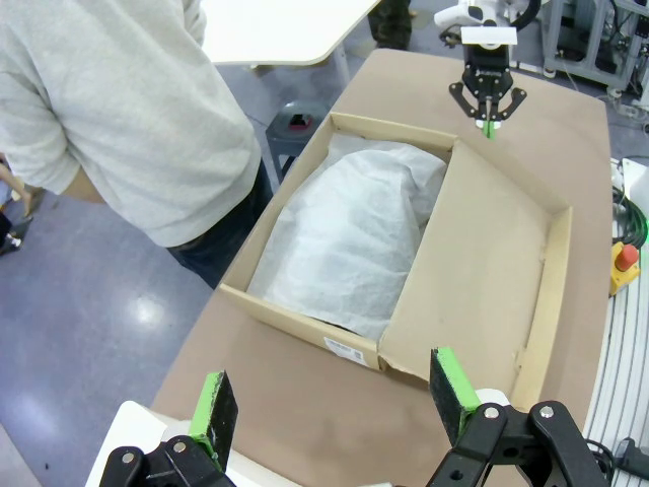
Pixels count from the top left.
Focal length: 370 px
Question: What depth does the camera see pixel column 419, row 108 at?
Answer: 0.710 m

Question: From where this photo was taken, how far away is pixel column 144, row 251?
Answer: 1.927 m

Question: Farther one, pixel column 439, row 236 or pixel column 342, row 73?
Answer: Pixel column 342, row 73

